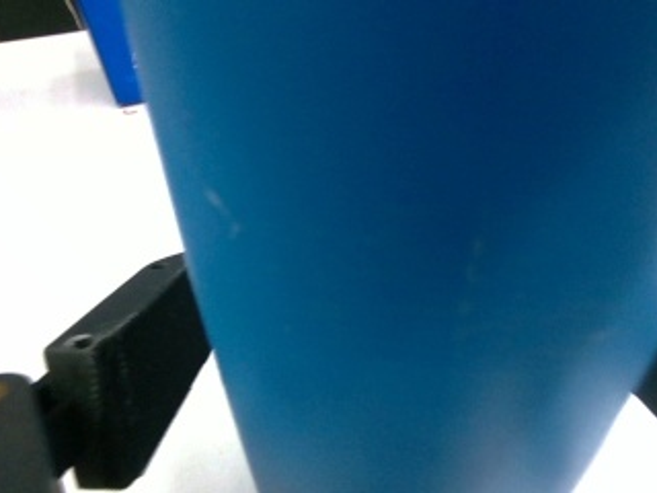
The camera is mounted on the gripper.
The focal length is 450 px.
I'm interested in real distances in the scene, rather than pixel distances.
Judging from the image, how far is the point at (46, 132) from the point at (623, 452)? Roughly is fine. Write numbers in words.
Thirty-six centimetres

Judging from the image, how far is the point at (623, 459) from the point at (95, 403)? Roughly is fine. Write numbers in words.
Fifteen centimetres

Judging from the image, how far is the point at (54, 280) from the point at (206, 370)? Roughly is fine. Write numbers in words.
Nine centimetres

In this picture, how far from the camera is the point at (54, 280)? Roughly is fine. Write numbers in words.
Twenty centimetres

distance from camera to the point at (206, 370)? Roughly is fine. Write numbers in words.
Sixteen centimetres

